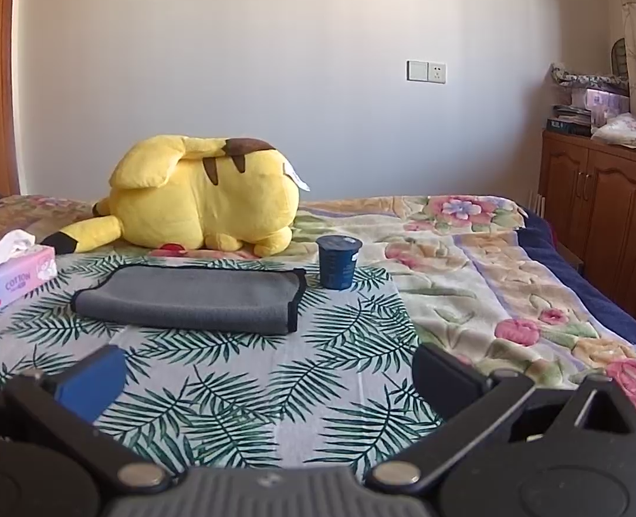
In camera coordinates, the spot at [136, 107] has a depth of 1.72 metres.
The extra depth of the spot at [601, 63] over the spot at [192, 212] is 0.82 metres.
Out of the spot at [626, 194] and the spot at [450, 166], the one further from the camera is the spot at [450, 166].
Straight-line distance, the spot at [192, 212] to the spot at [136, 107]: 1.21 metres.
